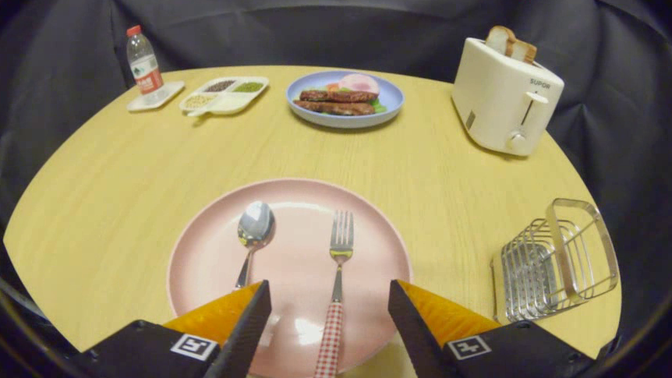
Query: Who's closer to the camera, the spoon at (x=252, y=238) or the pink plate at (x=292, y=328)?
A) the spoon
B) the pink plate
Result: B)
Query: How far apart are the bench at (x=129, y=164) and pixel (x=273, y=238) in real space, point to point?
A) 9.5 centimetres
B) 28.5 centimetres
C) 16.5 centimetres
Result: B)
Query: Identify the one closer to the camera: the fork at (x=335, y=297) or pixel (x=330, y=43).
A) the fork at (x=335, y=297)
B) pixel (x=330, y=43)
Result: A)
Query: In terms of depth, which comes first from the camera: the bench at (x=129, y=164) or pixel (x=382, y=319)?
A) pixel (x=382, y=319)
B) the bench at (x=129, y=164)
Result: A)
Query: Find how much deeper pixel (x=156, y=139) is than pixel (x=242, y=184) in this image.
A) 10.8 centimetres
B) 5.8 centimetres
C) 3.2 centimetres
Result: B)
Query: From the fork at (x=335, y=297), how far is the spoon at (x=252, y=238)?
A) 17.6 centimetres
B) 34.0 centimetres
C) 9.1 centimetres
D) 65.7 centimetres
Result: C)
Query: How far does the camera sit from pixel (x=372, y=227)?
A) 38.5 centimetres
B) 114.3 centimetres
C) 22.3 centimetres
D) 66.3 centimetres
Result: C)
